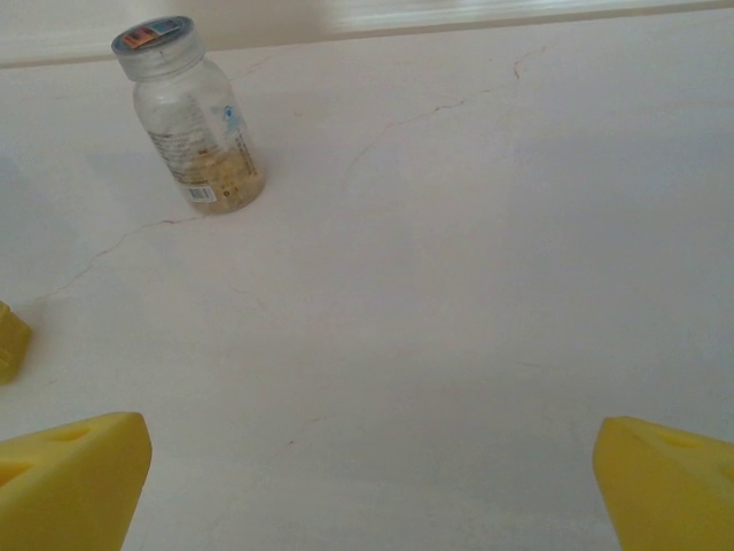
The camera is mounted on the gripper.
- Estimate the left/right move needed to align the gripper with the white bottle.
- Left 3.6 inches.
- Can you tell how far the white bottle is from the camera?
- Approx. 8.8 inches.
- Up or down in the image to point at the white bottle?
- Up.
